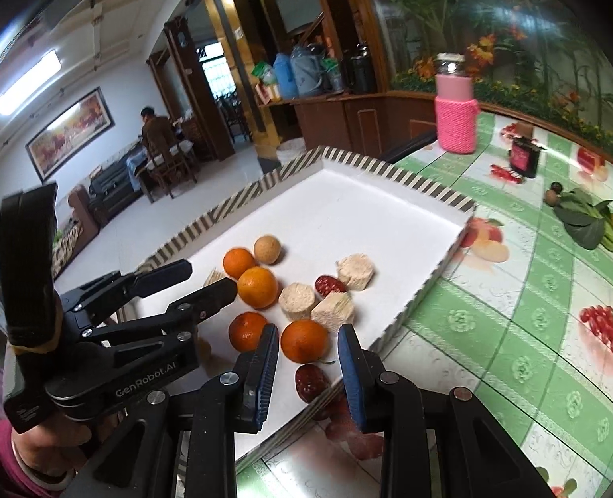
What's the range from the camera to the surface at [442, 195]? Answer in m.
Roughly 0.224 m.
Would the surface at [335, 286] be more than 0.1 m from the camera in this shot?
Yep
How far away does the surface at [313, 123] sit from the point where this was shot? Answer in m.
About 1.443 m.
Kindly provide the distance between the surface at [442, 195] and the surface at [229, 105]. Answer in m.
My estimate is 4.315 m.
